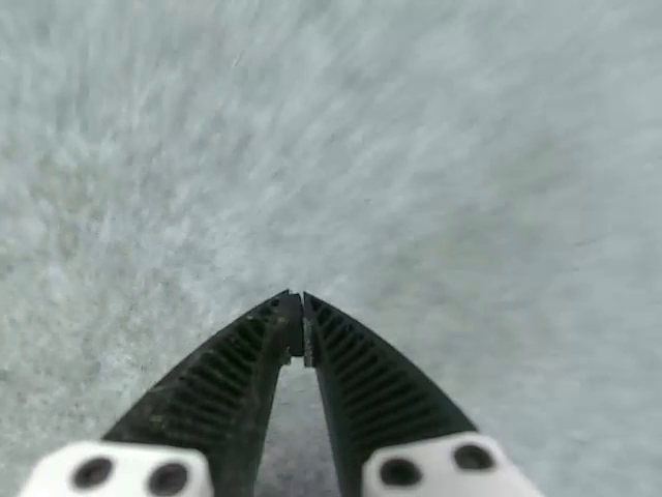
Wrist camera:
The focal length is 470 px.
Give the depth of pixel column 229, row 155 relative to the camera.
204 millimeters
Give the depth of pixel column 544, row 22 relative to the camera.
244 millimeters
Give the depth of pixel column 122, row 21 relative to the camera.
183 millimeters
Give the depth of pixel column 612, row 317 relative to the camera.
291 millimeters
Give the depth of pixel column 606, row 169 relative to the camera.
274 millimeters
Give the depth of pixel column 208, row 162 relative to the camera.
202 millimeters
